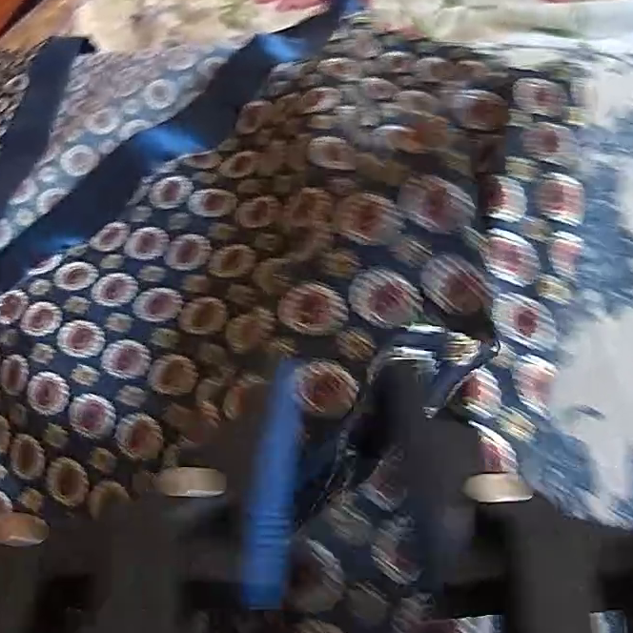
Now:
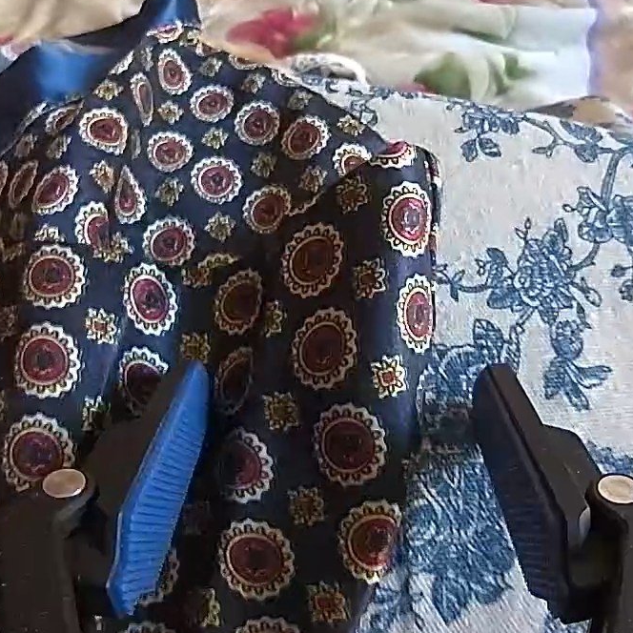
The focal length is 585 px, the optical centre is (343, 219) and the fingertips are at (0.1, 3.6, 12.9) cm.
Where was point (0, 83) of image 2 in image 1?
[236, 59]
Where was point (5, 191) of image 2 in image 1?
[268, 116]
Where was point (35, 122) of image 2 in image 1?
[279, 74]
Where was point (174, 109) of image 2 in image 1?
[372, 65]
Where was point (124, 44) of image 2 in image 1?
[319, 30]
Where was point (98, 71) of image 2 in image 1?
[314, 43]
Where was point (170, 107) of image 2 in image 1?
[368, 64]
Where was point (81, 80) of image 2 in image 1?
[302, 50]
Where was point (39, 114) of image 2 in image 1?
[280, 70]
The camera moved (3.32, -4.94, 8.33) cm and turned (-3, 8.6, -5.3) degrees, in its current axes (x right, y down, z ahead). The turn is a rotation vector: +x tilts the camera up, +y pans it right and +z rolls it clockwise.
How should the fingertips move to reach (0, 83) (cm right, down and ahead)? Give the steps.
In image 1: (236, 59)
Lens distortion: too large to triangulate
Depth by eye ≈ 16.5 cm
Right of the camera ≈ -11.3 cm
Down from the camera ≈ -4.5 cm
Offset = (right, down, depth) − fingertips = (-11.3, -4.5, 16.5) − (0.1, 3.6, 12.9) = (-11.4, -8.1, 3.6) cm
Between the fingers? no
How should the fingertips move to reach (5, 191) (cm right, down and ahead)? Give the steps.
In image 1: (268, 116)
Lens distortion: too large to triangulate
Depth by eye ≈ 13.5 cm
Right of the camera ≈ -8.9 cm
Down from the camera ≈ -0.8 cm
Offset = (right, down, depth) − fingertips = (-8.9, -0.8, 13.5) − (0.1, 3.6, 12.9) = (-9.0, -4.4, 0.6) cm
Between the fingers? no
